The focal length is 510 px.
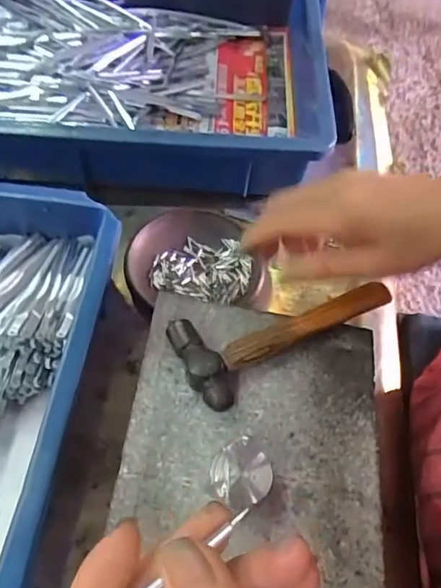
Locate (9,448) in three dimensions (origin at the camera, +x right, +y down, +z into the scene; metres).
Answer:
(-0.143, 0.105, 0.338)

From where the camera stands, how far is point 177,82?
55.9cm

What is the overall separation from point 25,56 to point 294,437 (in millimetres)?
485

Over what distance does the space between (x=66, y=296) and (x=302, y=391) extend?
17.2cm

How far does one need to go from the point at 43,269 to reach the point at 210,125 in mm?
256

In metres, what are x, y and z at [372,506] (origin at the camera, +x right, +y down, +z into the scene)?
(0.086, 0.120, 0.286)

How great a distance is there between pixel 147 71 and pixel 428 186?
359 mm

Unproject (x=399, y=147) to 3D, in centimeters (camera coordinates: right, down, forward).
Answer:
(46.2, -37.6, 134.9)

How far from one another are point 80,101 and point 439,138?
44.80 inches

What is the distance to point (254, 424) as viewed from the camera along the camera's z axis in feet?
1.014

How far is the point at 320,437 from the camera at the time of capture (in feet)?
1.008

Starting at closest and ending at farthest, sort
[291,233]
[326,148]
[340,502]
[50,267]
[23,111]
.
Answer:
[340,502], [291,233], [50,267], [326,148], [23,111]

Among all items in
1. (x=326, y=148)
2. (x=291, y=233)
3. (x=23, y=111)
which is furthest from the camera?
(x=23, y=111)

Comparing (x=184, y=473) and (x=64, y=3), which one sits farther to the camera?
(x=64, y=3)

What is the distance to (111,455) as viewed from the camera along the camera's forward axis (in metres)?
0.347

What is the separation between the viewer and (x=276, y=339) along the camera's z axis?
325 millimetres

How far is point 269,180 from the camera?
46.3 centimetres

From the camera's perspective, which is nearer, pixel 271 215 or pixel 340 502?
pixel 340 502

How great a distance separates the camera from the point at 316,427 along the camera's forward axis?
311 mm

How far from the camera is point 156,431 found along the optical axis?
303mm

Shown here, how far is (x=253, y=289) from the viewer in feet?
1.403

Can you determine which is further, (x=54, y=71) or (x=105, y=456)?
(x=54, y=71)

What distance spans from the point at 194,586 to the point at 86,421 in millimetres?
223
